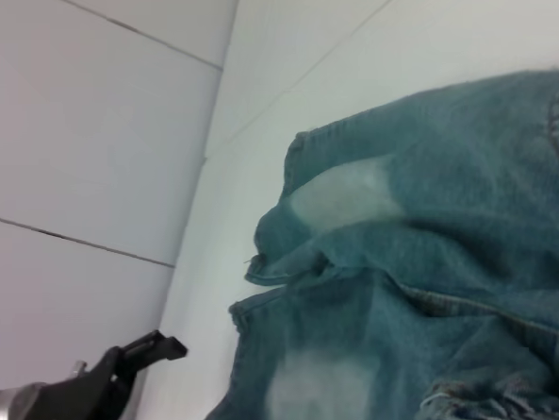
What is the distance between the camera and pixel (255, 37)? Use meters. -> 0.929 m
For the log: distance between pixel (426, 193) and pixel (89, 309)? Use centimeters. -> 66.0 cm
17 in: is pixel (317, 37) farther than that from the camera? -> yes
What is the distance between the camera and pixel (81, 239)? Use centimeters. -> 89.1 cm
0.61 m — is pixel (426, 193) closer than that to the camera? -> yes
